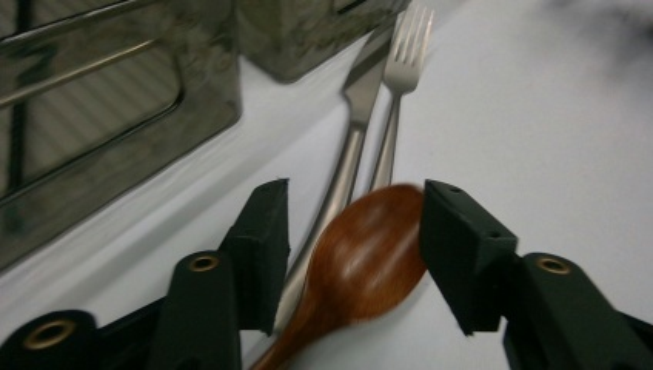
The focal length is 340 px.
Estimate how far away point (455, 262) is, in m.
0.081
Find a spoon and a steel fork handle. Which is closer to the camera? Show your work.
Spoon: at (365, 267), depth ≈ 10.9 cm
Steel fork handle: at (384, 159), depth ≈ 18.1 cm
Comparison: 10.9 < 18.1
Closer: spoon
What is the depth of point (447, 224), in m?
0.084
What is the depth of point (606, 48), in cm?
27.9
